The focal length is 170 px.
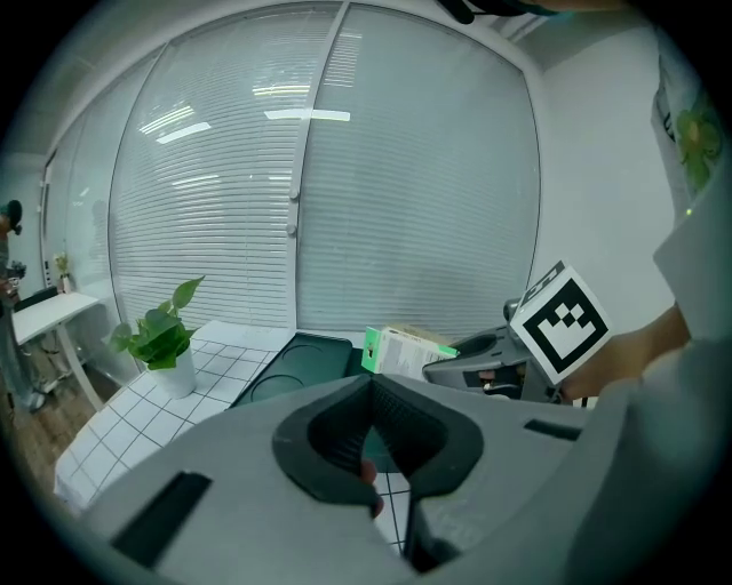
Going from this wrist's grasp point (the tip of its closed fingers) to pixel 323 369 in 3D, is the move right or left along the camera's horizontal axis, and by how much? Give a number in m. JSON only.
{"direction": "left", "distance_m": 0.090}

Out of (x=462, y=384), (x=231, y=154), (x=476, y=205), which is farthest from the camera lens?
(x=476, y=205)

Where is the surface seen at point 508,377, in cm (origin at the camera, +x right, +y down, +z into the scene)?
(14.0, 8.5, 13.2)

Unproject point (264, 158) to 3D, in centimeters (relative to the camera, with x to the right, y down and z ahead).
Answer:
(-33.1, -43.5, 42.8)

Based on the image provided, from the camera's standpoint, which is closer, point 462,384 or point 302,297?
point 462,384

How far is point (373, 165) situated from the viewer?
495mm

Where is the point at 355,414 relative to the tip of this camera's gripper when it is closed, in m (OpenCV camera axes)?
(-0.015, 0.015, -0.026)

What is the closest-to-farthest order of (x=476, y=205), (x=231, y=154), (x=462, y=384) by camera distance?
(x=462, y=384), (x=231, y=154), (x=476, y=205)

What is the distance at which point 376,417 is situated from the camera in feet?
0.307

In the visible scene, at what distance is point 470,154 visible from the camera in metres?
0.515

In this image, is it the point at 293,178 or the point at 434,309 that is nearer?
the point at 293,178

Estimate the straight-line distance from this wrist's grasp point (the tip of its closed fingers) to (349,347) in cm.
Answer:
28.0

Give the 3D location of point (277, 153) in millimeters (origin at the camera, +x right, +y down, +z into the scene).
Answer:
(-288, -446, 430)

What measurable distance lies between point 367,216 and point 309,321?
0.422 metres

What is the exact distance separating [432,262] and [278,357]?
575mm

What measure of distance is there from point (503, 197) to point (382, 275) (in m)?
0.650

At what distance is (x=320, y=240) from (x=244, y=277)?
29.8cm

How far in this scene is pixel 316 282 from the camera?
22.65 inches

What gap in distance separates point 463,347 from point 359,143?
0.642 meters

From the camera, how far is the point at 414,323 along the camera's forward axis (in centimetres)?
67.5

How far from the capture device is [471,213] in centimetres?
58.4

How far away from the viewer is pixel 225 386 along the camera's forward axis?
0.281 meters

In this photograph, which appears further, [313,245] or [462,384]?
[313,245]

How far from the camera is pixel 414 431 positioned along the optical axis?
6.6cm

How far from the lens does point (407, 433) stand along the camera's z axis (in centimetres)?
6.9

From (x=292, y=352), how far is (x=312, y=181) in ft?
1.654

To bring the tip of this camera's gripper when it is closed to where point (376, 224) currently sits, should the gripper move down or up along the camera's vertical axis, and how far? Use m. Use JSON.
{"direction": "up", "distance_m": 0.279}
